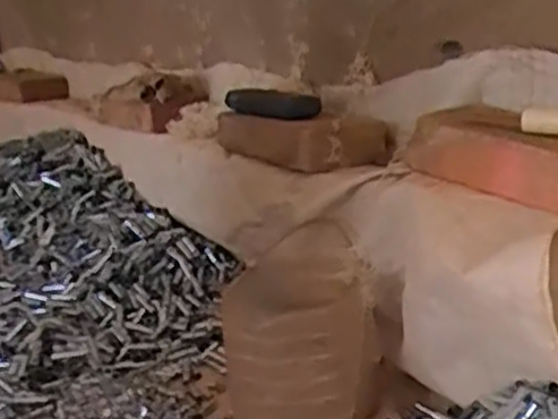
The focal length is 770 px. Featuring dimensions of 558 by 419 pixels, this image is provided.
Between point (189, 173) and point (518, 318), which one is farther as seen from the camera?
point (189, 173)

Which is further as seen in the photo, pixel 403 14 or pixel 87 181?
pixel 87 181

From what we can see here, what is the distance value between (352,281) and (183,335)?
1.152 ft

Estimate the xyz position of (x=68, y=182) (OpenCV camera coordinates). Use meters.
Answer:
(-0.378, -0.048, 1.391)

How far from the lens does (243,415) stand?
2.837 feet

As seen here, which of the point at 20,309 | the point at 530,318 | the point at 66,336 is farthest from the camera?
the point at 20,309

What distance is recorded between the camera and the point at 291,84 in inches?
44.15

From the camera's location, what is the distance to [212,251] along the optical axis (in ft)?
3.942

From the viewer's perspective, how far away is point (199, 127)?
1257 millimetres

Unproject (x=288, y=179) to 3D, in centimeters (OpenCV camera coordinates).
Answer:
(1.1, -3.8, 96.4)

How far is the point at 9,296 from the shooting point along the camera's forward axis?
1192mm

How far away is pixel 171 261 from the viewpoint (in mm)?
1188

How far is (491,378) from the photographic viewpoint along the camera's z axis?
724mm

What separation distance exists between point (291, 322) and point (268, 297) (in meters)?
0.192

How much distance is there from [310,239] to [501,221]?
0.292 metres

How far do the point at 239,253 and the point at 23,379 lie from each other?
361 mm

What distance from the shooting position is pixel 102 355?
40.47 inches

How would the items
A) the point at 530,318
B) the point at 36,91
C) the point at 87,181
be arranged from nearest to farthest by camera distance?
1. the point at 530,318
2. the point at 87,181
3. the point at 36,91

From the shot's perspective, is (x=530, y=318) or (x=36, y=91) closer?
(x=530, y=318)

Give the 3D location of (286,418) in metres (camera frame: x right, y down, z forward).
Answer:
(0.008, 0.220, 0.809)

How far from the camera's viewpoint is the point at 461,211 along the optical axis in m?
0.700

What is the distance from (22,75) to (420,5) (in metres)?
1.291

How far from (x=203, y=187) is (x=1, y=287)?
0.357 metres
